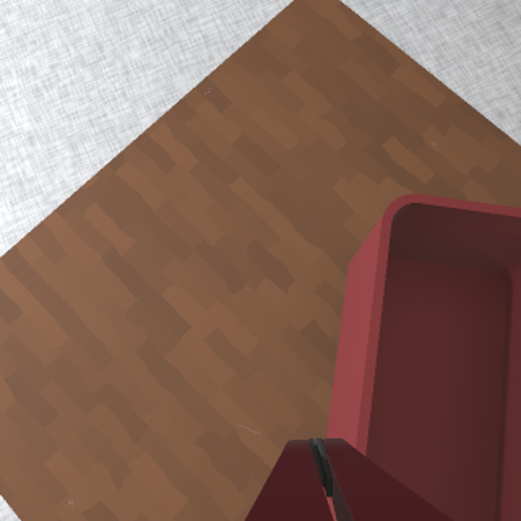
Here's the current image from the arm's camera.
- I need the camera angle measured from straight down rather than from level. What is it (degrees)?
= 14
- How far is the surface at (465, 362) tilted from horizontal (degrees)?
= 0
